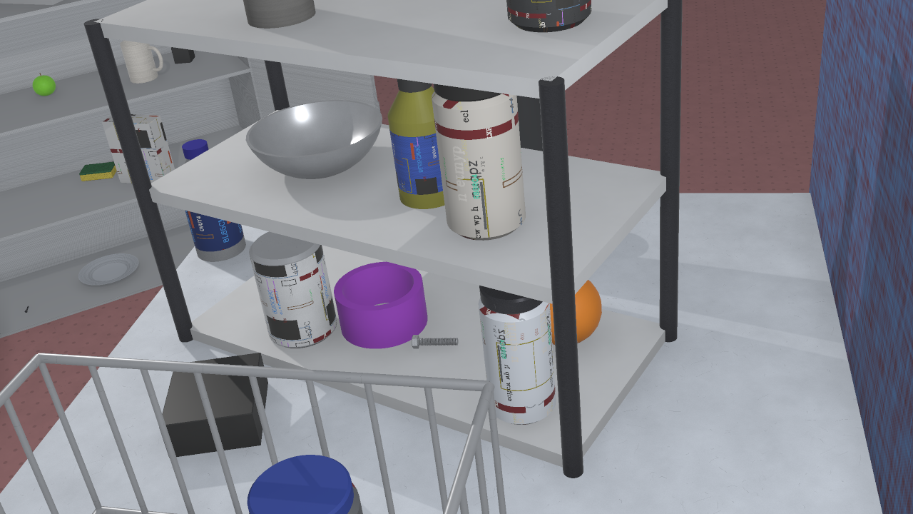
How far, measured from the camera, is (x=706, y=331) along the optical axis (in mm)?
1025

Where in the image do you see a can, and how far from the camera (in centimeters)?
(293, 290), 100.7 centimeters

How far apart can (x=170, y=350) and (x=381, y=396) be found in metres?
0.27

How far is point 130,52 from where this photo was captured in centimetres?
278.6

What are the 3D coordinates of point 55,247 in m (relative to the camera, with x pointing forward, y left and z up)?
(3.138, 1.260, 0.030)

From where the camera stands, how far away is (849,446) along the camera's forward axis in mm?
864

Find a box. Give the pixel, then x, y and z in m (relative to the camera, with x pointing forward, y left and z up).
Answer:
[225,406], at (0.936, 0.217, -0.140)

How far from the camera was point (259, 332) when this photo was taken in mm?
1082

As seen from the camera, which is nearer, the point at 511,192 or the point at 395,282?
the point at 511,192

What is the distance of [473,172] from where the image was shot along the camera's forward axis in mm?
816

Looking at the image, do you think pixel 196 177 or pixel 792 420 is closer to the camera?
pixel 792 420

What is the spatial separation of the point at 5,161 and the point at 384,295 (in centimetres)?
226.7

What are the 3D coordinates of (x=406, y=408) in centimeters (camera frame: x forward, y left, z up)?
(95.9, 4.8, -14.6)

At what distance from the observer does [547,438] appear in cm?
89.1

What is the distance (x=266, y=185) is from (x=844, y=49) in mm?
596

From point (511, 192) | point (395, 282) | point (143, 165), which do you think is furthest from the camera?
point (395, 282)

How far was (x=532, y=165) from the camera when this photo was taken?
3.181 ft

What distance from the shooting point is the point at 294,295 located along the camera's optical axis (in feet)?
3.32

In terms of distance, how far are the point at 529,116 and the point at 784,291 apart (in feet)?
1.09
